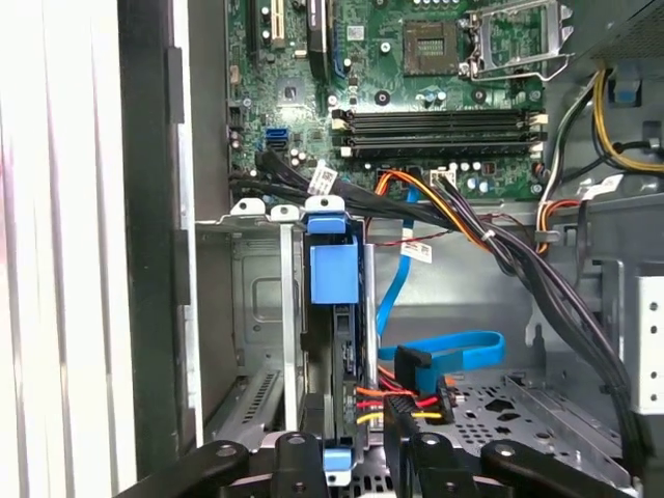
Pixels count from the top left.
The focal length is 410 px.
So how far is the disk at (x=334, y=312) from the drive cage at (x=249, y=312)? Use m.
0.167 metres
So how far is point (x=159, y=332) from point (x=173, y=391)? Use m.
0.025 metres
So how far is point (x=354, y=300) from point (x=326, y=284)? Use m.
0.014 metres
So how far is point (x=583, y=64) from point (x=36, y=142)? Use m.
0.439 metres
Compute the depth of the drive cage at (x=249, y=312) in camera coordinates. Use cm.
33.9 centimetres
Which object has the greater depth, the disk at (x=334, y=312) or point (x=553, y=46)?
point (x=553, y=46)
